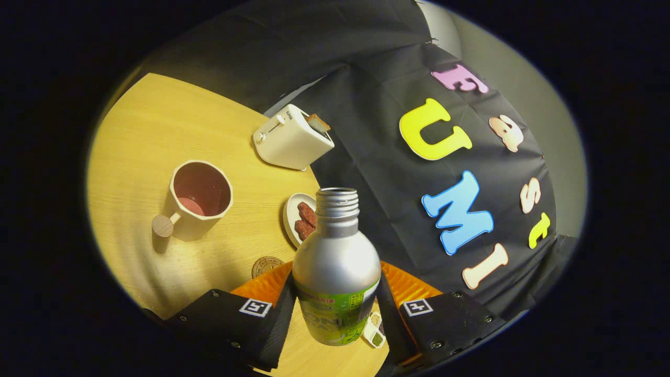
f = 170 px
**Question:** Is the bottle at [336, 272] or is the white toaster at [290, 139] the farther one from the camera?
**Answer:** the white toaster

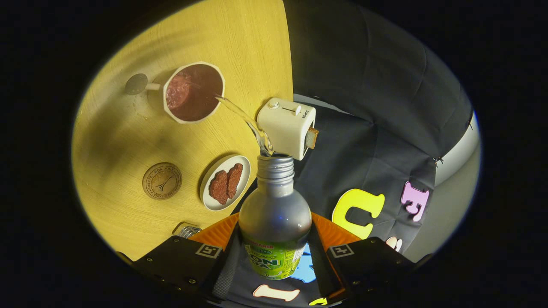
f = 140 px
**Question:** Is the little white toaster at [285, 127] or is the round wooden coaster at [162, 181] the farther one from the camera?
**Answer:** the little white toaster

